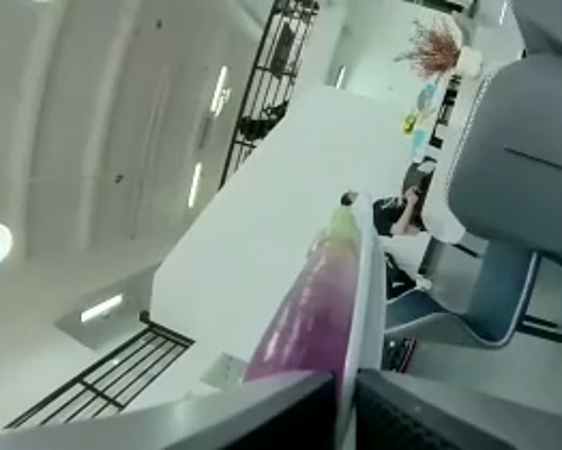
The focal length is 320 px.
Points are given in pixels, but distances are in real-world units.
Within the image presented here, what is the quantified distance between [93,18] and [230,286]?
17.511 feet

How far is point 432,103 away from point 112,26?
6.196m

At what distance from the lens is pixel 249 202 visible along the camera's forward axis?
455.8 cm

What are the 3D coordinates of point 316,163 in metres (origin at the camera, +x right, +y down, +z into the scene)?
(0.444, -0.794, 4.142)

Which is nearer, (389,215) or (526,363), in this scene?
(526,363)

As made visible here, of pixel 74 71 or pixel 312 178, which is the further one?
pixel 74 71

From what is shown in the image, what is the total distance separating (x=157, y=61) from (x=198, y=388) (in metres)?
6.333

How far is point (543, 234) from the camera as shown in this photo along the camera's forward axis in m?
0.613

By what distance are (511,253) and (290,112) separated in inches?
144.65

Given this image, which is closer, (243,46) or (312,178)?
(312,178)

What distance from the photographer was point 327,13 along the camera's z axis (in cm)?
531.5

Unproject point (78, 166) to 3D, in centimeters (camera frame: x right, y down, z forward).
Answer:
(-406.4, -113.5, 614.2)

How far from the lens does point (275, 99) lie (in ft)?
21.015

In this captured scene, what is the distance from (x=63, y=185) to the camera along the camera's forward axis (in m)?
5.989

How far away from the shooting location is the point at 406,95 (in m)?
5.854

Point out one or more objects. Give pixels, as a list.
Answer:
- eggplant (305, 311)

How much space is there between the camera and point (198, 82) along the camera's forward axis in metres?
7.698

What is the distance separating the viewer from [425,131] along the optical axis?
2118 mm
